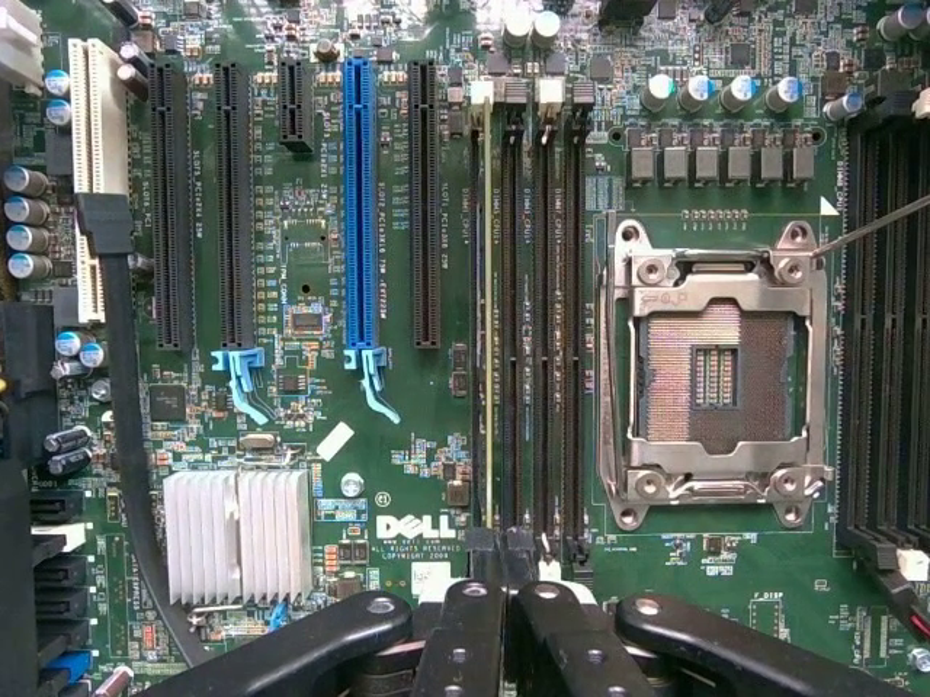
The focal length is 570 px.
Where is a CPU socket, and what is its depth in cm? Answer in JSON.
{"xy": [712, 347], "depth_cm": 18.8}
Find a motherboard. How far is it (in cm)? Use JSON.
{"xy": [480, 262], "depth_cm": 18.4}
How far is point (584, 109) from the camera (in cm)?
17.0
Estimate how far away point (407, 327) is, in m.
0.189
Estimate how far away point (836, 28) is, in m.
0.186
